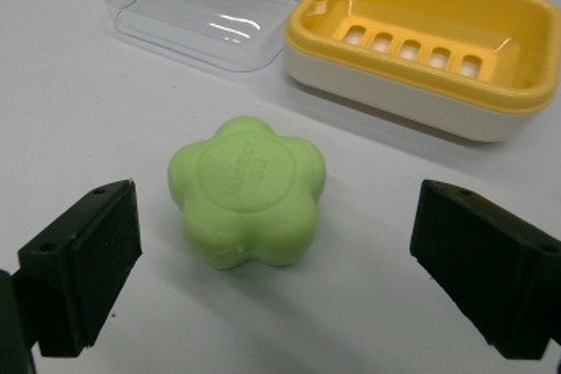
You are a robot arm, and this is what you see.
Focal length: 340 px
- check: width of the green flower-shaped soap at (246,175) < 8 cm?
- yes
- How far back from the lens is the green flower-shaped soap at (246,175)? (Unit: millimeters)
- 129 mm
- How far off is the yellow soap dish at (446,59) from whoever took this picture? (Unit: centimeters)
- 20.4 cm
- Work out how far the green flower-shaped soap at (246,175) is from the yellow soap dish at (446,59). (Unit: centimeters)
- 15.9 cm
